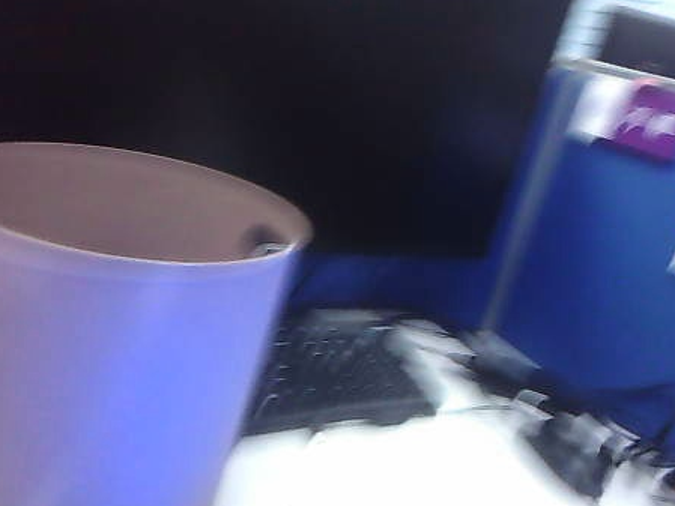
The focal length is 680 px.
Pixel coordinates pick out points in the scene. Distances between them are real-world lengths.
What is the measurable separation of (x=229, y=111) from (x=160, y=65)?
2.85 inches

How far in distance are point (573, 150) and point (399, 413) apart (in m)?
0.549

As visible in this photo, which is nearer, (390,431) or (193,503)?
(193,503)

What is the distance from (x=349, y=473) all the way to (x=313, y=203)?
0.882ft

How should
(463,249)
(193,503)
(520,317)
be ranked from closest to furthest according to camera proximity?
(193,503)
(463,249)
(520,317)

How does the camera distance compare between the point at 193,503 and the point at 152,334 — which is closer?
the point at 152,334

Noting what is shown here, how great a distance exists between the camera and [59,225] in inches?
18.34

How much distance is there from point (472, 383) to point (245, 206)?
1.503ft

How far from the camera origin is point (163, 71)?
0.587 m

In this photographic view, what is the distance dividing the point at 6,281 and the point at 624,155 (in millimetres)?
865

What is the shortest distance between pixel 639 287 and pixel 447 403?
1.157 ft

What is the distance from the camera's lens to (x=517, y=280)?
3.675 feet

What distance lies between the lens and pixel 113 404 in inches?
13.24

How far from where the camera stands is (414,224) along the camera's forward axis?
77.9cm

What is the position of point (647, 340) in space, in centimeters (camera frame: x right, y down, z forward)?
(42.2, 11.9, 91.6)

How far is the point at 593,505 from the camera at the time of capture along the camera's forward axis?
0.657 metres

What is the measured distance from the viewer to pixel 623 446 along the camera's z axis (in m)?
0.801

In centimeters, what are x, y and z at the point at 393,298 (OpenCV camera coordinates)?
(8.3, 6.7, 101.2)

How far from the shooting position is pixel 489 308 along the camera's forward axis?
1121 millimetres

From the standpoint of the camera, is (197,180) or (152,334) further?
(197,180)

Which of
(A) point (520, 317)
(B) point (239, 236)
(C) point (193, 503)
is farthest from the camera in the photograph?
(A) point (520, 317)

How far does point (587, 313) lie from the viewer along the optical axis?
3.303 feet

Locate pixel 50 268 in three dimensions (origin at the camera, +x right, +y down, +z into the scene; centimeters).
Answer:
(-12.4, 0.7, 30.2)
